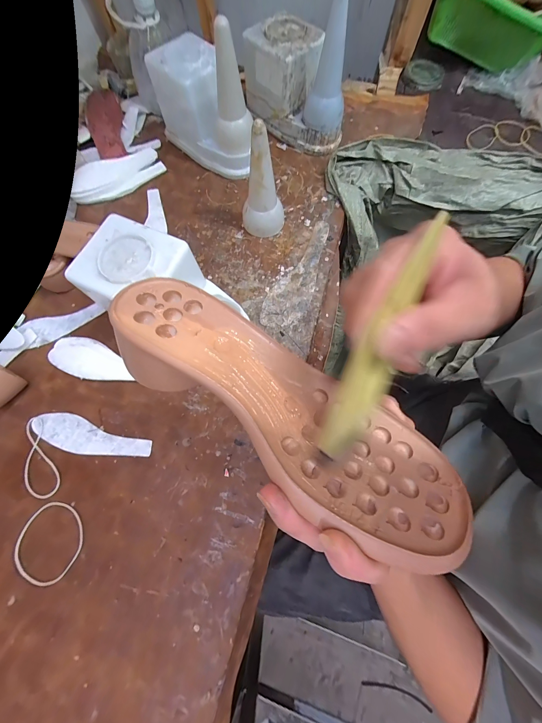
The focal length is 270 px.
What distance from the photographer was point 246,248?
442mm

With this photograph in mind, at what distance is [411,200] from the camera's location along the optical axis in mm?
492

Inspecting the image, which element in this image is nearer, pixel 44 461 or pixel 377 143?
pixel 44 461

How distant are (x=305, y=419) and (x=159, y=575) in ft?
0.968

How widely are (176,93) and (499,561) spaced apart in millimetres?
707

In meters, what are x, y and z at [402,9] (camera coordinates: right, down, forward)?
(0.295, -0.792, 0.596)

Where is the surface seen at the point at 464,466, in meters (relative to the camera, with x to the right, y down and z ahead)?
(0.202, 0.109, 0.282)

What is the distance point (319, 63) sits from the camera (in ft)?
1.414

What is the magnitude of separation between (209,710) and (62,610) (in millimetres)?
190

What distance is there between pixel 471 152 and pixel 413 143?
0.111 metres

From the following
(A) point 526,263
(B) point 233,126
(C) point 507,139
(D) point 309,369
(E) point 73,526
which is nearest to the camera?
(D) point 309,369

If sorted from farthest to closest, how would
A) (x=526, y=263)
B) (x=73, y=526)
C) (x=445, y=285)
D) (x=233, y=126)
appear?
(x=233, y=126) > (x=73, y=526) > (x=526, y=263) > (x=445, y=285)

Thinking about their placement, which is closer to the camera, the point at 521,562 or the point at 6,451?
the point at 521,562

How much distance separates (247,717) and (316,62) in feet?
3.448

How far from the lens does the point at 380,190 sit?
1.629 ft

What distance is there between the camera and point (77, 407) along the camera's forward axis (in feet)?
1.220

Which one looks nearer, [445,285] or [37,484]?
[445,285]

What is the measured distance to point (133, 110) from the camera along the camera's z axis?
53.5 cm

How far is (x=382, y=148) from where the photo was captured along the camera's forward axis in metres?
0.470

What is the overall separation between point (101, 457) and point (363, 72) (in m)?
1.248

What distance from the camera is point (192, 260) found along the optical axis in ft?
1.071

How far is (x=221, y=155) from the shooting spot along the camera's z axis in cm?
46.2

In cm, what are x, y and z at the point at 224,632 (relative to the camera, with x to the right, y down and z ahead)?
(-5.2, 29.6, 29.5)
